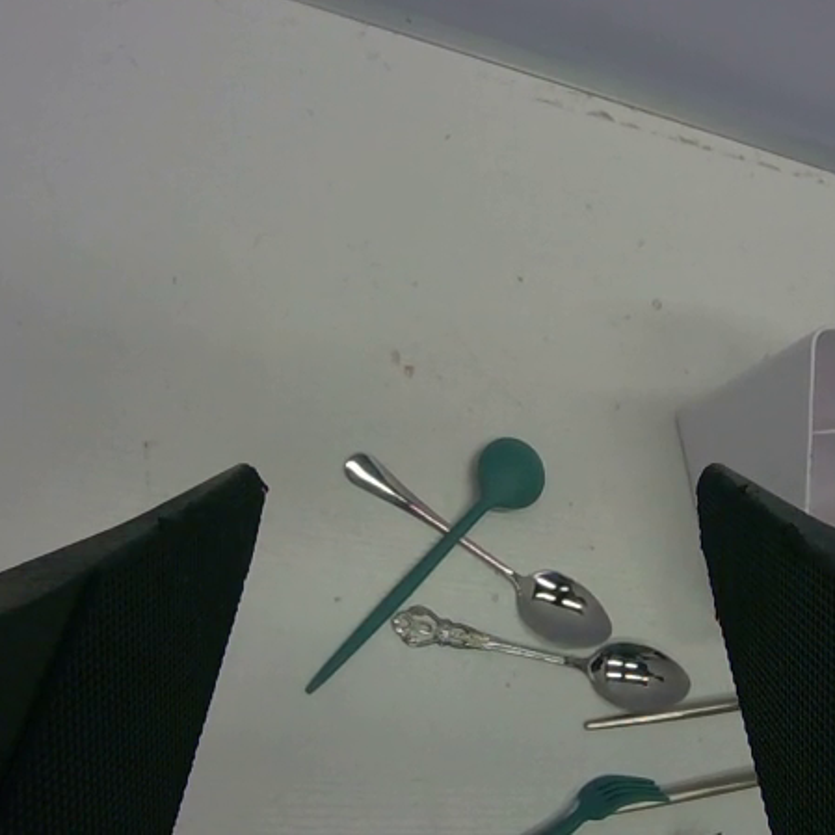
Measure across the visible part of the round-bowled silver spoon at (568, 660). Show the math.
True size ≈ 16.6 cm
Endpoints: (394, 617), (686, 690)
Size in the image = √((686 - 394)² + (690 - 617)²) = 301 px
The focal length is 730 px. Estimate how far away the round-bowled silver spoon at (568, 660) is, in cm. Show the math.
Distance = focal length · true size / size in the image = 730 · 16.6 / 301 = 40.3 cm
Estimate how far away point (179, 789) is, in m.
0.11
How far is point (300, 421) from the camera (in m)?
0.39
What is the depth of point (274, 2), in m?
0.47
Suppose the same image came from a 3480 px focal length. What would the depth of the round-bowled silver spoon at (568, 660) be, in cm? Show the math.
Distance = focal length · true size / size in the image = 3480 · 16.6 / 301 = 191.9 cm
